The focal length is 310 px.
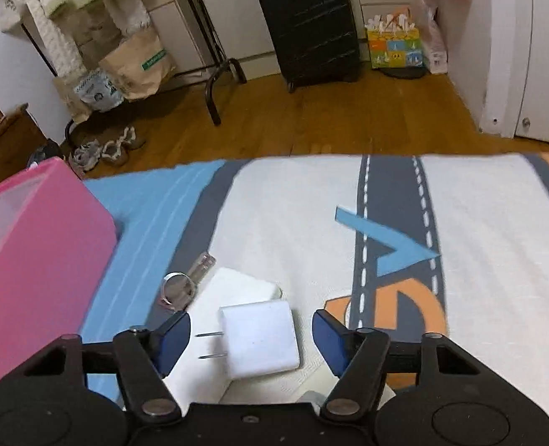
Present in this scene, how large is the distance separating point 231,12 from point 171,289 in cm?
143.1

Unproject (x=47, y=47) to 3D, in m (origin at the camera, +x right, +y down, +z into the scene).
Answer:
(-0.883, -0.745, 0.872)

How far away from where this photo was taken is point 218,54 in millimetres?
1400

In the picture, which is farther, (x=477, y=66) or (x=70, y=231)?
(x=477, y=66)

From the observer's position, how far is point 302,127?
1.110m

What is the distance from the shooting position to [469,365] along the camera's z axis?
0.068 metres

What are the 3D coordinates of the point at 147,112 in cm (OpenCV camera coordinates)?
(-69.2, -63.1, 157.4)

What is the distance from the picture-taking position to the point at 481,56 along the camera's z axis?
0.784 m

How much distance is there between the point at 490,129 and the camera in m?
0.886

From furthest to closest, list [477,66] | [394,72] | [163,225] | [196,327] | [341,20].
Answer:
[394,72] > [341,20] > [477,66] > [163,225] > [196,327]

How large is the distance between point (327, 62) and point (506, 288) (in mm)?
1275

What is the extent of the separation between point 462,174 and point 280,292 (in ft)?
0.648

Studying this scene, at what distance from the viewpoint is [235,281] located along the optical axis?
0.717 feet

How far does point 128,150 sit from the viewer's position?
4.361 ft

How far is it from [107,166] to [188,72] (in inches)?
26.03

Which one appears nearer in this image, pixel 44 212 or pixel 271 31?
pixel 44 212

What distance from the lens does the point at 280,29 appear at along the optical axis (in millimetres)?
1107

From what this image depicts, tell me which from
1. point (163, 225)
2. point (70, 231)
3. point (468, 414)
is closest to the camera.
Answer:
point (468, 414)

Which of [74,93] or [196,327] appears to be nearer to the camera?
[196,327]

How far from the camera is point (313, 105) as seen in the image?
1196 millimetres

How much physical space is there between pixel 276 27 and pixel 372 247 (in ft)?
3.949

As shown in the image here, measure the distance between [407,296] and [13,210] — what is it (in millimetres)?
446

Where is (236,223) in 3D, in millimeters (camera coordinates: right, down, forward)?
(-32, 0, 264)
